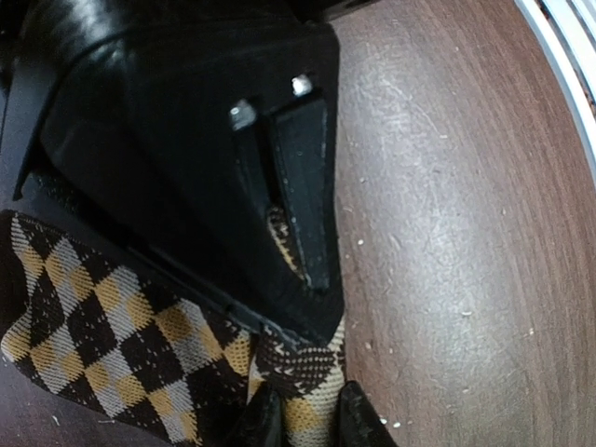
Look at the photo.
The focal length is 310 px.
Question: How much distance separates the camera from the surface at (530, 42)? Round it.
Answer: Estimated at 4 in.

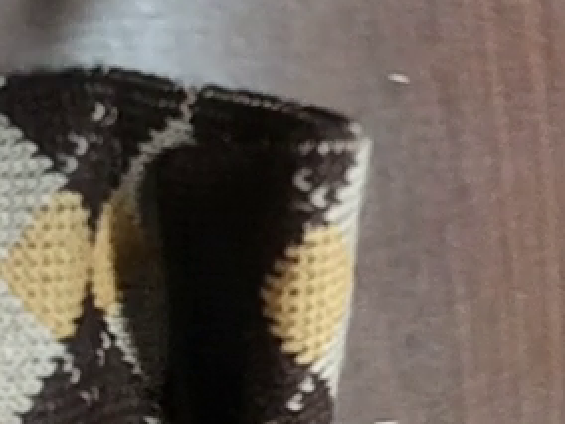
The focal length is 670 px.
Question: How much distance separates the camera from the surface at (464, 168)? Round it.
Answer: Estimated at 5 in.

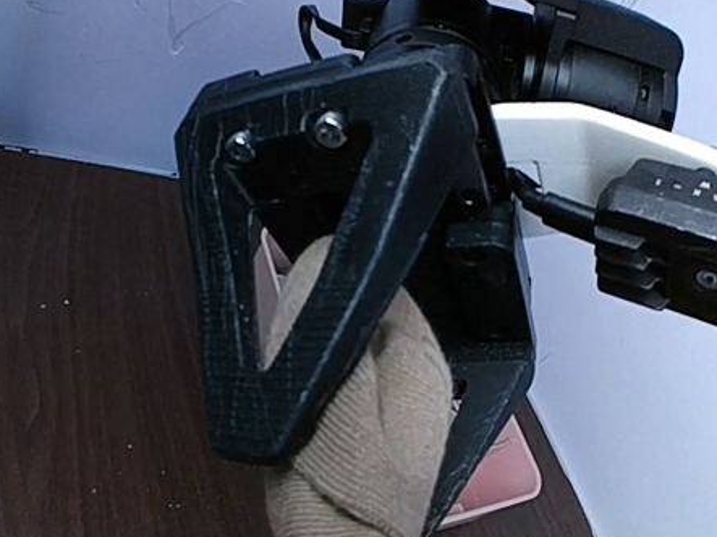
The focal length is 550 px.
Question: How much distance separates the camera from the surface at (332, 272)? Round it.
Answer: Estimated at 4 in.

